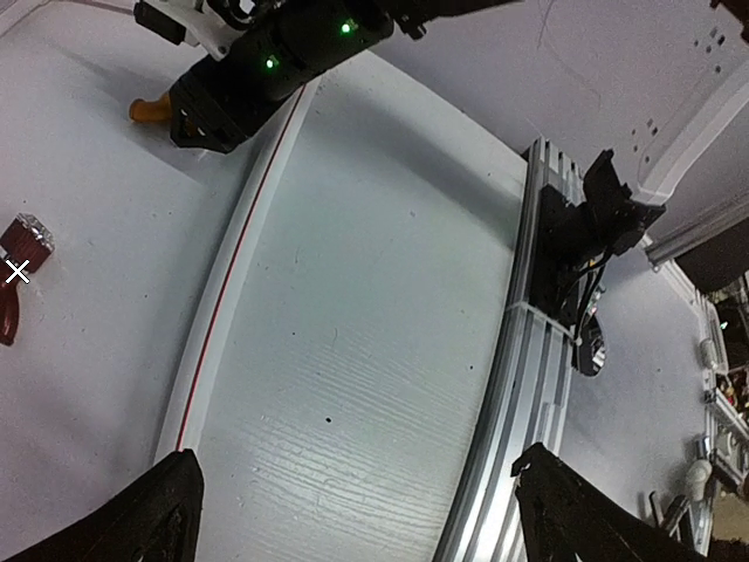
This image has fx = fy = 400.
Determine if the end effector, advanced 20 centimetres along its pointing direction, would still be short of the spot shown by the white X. no
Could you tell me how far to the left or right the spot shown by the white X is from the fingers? 23.6 centimetres to the left
